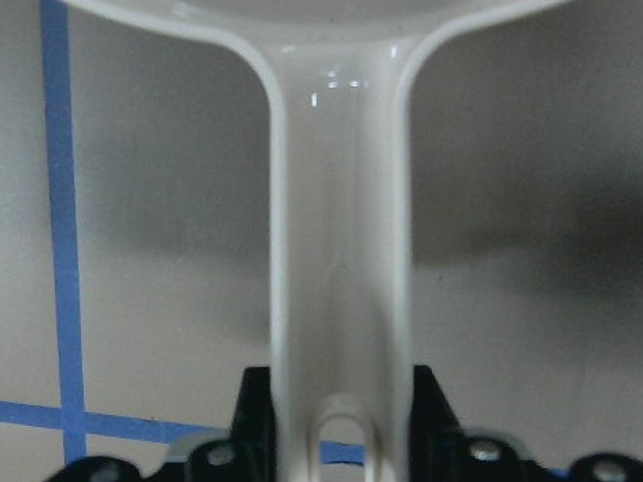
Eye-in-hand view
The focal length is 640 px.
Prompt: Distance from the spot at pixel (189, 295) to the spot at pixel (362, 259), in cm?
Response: My estimate is 10.0 cm.

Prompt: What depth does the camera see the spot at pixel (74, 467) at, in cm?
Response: 9.4 cm or so.

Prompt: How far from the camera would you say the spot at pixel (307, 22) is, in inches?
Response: The camera is 8.0 in from the spot at pixel (307, 22).

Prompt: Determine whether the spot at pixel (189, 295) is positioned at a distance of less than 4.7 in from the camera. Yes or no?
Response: No

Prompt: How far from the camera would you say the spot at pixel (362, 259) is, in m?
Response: Estimated at 0.149 m.

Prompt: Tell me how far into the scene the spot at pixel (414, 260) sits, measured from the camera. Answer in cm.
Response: Close to 22.1 cm.

